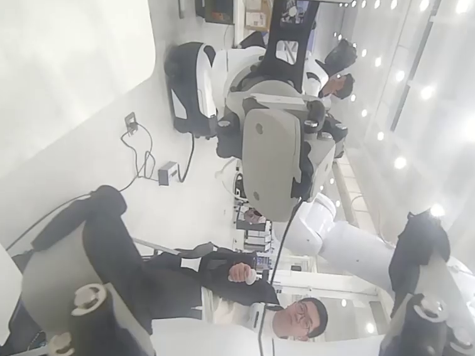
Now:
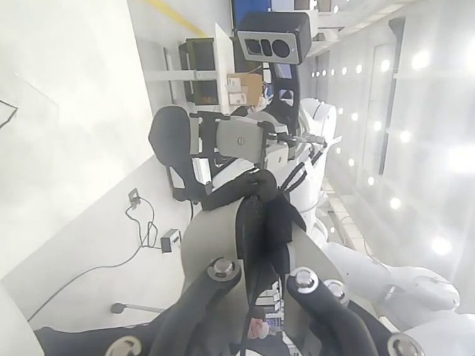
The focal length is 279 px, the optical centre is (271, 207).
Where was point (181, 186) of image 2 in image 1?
[183, 116]
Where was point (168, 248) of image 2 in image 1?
[165, 181]
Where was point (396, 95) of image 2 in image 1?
[428, 43]
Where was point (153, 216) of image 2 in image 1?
[151, 145]
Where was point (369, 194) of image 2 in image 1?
[375, 149]
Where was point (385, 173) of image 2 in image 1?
[397, 130]
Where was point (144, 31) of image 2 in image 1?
out of view
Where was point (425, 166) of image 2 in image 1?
[440, 128]
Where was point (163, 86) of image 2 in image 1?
out of view
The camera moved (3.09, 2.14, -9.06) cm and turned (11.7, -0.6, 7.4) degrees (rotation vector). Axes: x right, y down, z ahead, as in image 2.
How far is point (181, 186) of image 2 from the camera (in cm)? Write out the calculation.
In image 1: (183, 116)
Lens distortion: small
Without the rotation = (183, 116) rotated by (-11.7, 0.6, -7.4) degrees = (183, 187)
Disparity in x = 183 - 181 = 2 px, too small to triangulate
Estimated depth: about 266.4 cm
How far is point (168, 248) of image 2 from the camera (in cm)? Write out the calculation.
In image 1: (165, 181)
Lens distortion: small
Without the rotation = (165, 181) rotated by (-11.7, 0.6, -7.4) degrees = (169, 252)
Disparity in y = 252 - 248 = 4 px, too small to triangulate
Estimated depth: about 231.8 cm
